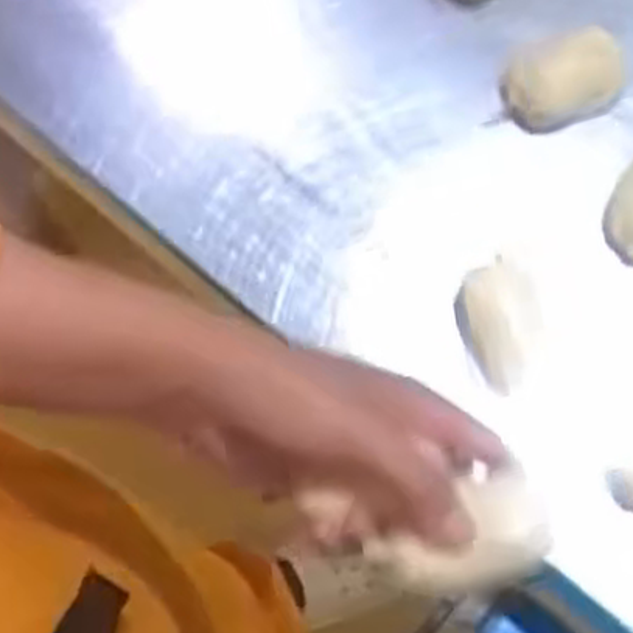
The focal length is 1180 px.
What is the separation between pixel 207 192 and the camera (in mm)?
736

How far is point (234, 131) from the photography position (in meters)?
0.719

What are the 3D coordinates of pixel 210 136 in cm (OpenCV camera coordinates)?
(-6.5, -11.1, 71.6)

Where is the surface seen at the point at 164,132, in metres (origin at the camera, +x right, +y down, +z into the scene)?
(-0.093, -0.112, 0.711)

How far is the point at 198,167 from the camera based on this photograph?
726 millimetres

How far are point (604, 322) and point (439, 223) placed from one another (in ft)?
0.386

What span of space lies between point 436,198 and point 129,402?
1.101ft

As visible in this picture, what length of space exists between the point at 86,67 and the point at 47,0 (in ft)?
0.142

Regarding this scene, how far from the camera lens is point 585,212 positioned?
27.35 inches

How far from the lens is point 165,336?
433mm

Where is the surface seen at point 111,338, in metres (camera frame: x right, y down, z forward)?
(-0.076, 0.008, 0.434)

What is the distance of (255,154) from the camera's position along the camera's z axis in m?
0.725

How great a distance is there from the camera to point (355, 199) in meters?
0.741

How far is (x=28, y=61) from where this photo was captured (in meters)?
0.692

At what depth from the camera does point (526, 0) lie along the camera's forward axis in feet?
2.149
